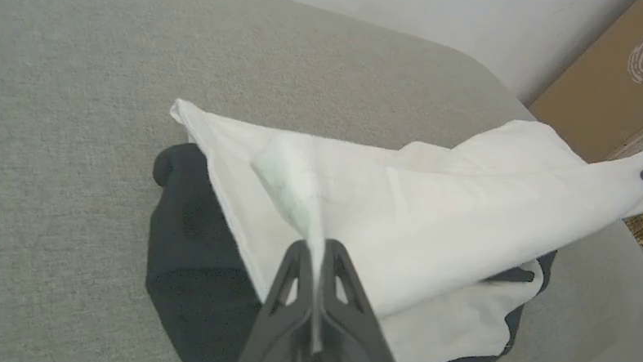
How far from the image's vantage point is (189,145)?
9.03 inches

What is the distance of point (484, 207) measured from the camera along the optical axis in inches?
9.07

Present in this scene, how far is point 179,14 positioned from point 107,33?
0.077 m

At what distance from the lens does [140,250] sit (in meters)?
0.211

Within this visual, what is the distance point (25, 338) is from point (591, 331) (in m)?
0.452

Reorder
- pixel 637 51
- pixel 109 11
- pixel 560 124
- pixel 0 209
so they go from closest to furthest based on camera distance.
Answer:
1. pixel 0 209
2. pixel 109 11
3. pixel 637 51
4. pixel 560 124

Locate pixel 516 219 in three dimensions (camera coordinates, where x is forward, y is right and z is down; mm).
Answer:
(236, 116, 23)

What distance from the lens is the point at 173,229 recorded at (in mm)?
195

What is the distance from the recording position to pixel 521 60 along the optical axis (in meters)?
1.050

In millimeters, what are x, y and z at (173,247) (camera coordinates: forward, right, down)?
(192, -70, 32)

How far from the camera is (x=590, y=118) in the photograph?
1039mm

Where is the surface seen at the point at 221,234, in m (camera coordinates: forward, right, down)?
(0.203, -0.051, 0.027)

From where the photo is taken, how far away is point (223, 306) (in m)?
0.203

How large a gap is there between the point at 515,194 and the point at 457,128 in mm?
218

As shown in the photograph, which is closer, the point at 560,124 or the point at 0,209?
the point at 0,209

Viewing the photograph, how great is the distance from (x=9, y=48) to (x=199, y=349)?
223 mm

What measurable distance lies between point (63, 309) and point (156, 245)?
4.9 cm

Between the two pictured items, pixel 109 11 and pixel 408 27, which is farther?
pixel 408 27

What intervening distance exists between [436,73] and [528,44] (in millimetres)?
616

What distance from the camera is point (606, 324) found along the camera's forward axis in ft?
1.305

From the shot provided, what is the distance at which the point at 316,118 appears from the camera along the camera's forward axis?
34.1 centimetres

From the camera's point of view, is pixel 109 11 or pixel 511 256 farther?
pixel 109 11

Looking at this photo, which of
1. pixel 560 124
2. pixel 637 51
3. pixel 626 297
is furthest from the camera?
pixel 560 124
